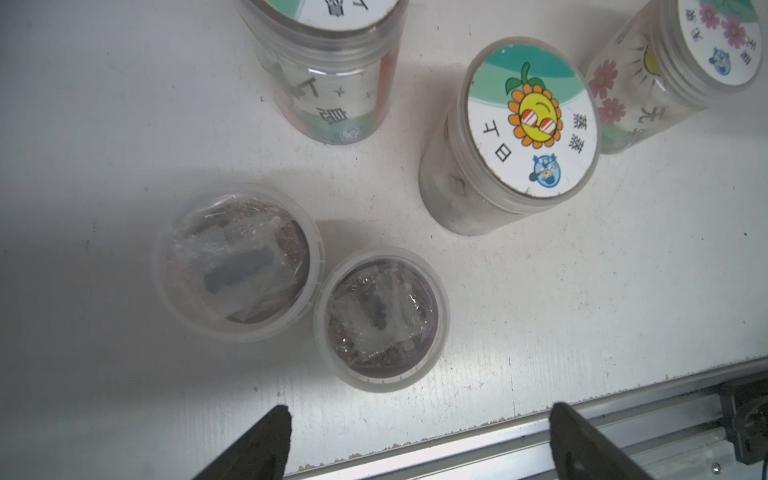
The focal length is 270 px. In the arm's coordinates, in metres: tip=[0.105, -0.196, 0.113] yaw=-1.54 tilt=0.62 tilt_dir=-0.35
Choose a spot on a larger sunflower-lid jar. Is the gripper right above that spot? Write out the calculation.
Larger sunflower-lid jar: at (329, 44)
Going straight down, the gripper lands at: (386, 372)
Offset right in the picture ≈ -0.031 m
Offset up in the picture ≈ 0.136 m
Picture right, in the arm's axes = (cos(yaw), sin(yaw)) = (cos(-1.54), sin(-1.54)) = (0.031, -1.000)
Picture up, in the arm's axes = (-sin(yaw), cos(yaw)) = (1.000, 0.031)
Move = offset right × picture right + offset up × picture up = -0.031 × (0.031, -1.000) + 0.136 × (1.000, 0.031) = (0.135, 0.035) m
Goal = tip + move = (0.105, -0.196) + (0.135, 0.035) = (0.240, -0.161) m
Distance to move = √(0.135² + 0.035²) = 0.139 m
Lined up (within 0.02 m)? 0.139 ≥ 0.02, so no
